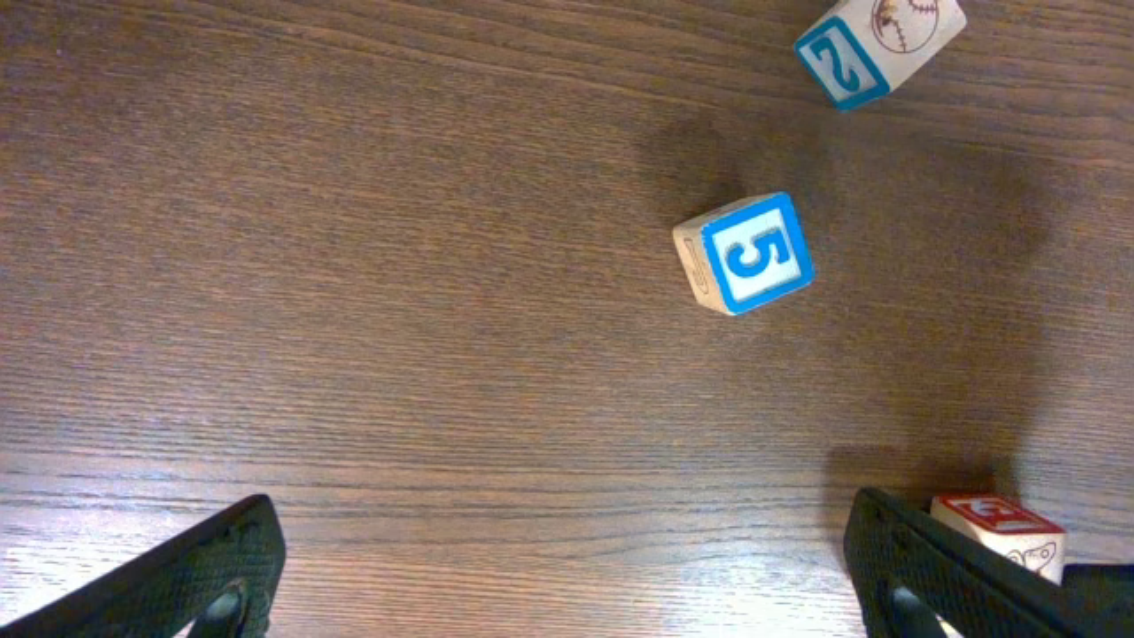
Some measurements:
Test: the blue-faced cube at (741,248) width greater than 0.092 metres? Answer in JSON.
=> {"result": false}
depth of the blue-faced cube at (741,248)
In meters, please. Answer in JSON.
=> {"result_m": 0.176}
